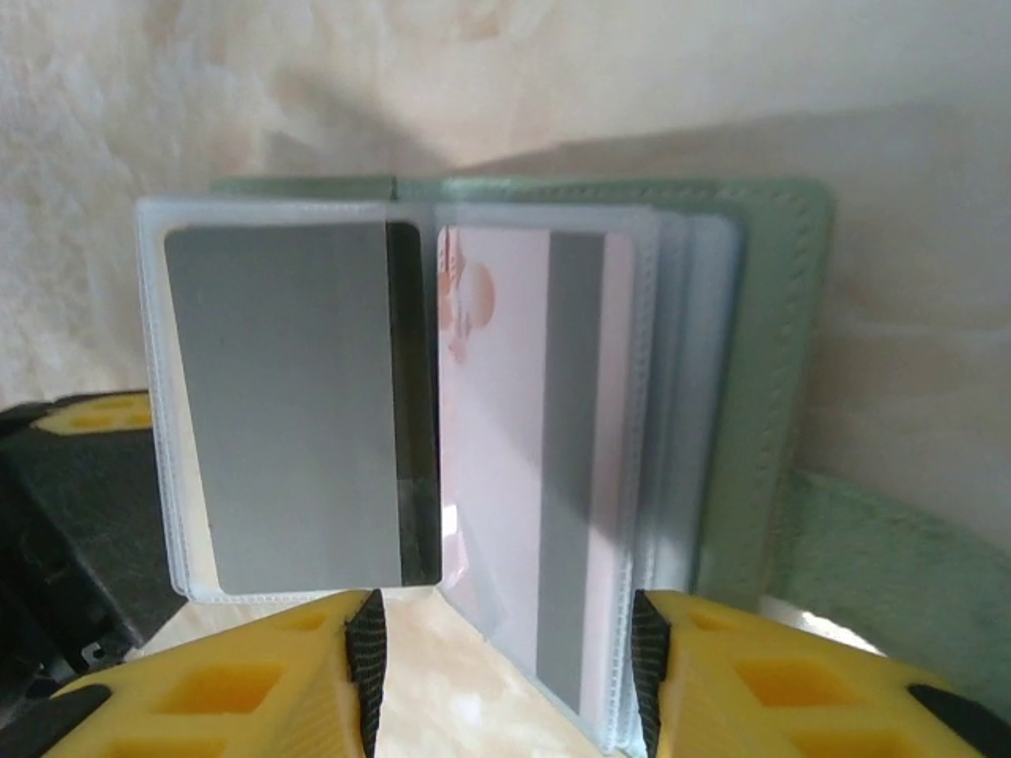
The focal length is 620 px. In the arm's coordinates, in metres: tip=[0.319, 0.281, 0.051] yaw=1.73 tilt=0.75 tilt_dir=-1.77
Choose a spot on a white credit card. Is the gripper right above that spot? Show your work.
White credit card: at (506, 442)
Where the gripper would land: (574, 577)
Offset right in the image ≈ -0.017 m
Offset up in the image ≈ 0.019 m
Image right, in the arm's axes = (cos(yaw), sin(yaw)) = (cos(1.73), sin(1.73)) = (-0.159, 0.987)
Image up, in the arm's axes = (-sin(yaw), cos(yaw)) = (-0.987, -0.159)
Move = offset right · image right + offset up · image up = -0.017 · (-0.159, 0.987) + 0.019 · (-0.987, -0.159) = (-0.016, -0.020) m
New position = tip + move = (0.319, 0.281) + (-0.016, -0.020) = (0.303, 0.261) m
Length of the move = √((-0.016)² + (-0.020)²) = 0.026 m
Lined up (within 0.02 m)? 0.026 ≥ 0.02, so no
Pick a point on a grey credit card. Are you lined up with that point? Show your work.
Grey credit card: at (285, 411)
Where the gripper would land: (574, 577)
Offset right in the image ≈ -0.064 m
Offset up in the image ≈ 0.021 m
Image right, in the arm's axes = (cos(yaw), sin(yaw)) = (cos(1.73), sin(1.73)) = (-0.159, 0.987)
Image up, in the arm's axes = (-sin(yaw), cos(yaw)) = (-0.987, -0.159)
Move = offset right · image right + offset up · image up = -0.064 · (-0.159, 0.987) + 0.021 · (-0.987, -0.159) = (-0.011, -0.067) m
New position = tip + move = (0.319, 0.281) + (-0.011, -0.067) = (0.308, 0.214) m
Length of the move = √((-0.011)² + (-0.067)²) = 0.068 m
Lined up (within 0.02 m)? 0.068 ≥ 0.02, so no
